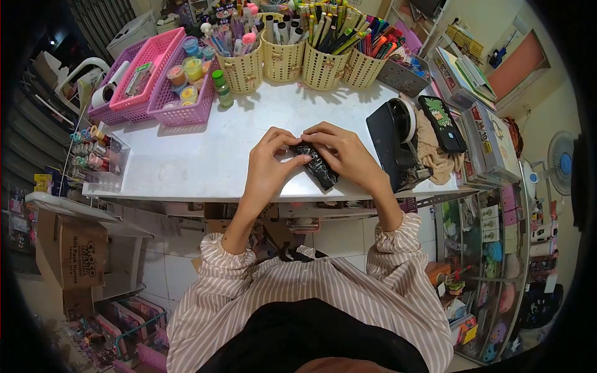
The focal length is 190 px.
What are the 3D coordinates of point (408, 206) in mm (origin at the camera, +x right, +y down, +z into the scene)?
(551, 116, 803)

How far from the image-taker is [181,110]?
0.908 ft

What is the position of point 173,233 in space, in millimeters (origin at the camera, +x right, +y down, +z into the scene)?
(-604, 255, 797)

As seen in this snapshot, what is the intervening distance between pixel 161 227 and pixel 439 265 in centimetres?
218.7

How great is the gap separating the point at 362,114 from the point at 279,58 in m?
0.199

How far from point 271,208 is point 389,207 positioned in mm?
432

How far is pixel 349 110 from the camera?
1.177 ft

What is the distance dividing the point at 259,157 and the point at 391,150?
22.0 centimetres

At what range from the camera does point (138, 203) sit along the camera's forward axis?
57.6 cm

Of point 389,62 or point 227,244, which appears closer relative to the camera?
point 227,244

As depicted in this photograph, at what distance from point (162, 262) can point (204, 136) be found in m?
1.362

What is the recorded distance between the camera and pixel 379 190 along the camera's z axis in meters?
0.268

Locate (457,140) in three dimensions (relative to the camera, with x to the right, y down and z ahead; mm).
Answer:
(361, -93, 301)

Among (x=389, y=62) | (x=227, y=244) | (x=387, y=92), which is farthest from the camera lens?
(x=387, y=92)

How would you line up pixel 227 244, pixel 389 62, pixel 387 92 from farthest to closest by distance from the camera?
pixel 387 92 → pixel 389 62 → pixel 227 244

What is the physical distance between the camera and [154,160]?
0.986 feet

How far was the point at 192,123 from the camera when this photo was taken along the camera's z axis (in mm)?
317

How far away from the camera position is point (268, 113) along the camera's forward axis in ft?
1.129

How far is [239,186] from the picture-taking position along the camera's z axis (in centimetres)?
30.4

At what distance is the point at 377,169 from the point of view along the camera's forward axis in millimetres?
270

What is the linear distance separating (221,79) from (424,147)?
0.411 metres

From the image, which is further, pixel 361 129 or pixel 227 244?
pixel 361 129
